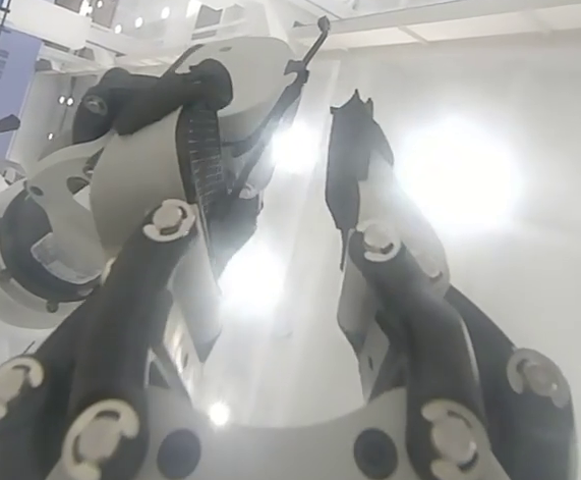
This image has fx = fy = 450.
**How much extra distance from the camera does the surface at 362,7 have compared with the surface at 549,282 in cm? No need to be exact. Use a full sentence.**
In this image, the surface at 362,7 is behind the surface at 549,282 by roughly 92 cm.

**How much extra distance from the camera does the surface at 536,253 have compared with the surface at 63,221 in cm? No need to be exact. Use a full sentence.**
In this image, the surface at 536,253 is behind the surface at 63,221 by roughly 409 cm.

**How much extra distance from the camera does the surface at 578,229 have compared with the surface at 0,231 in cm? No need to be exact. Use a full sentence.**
In this image, the surface at 578,229 is behind the surface at 0,231 by roughly 384 cm.

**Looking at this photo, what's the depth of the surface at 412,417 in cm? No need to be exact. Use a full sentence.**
Along the camera's viewing axis, the surface at 412,417 is 7 cm out.

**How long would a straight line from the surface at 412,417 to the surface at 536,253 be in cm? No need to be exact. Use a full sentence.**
The actual distance between the surface at 412,417 and the surface at 536,253 is close to 476 cm.

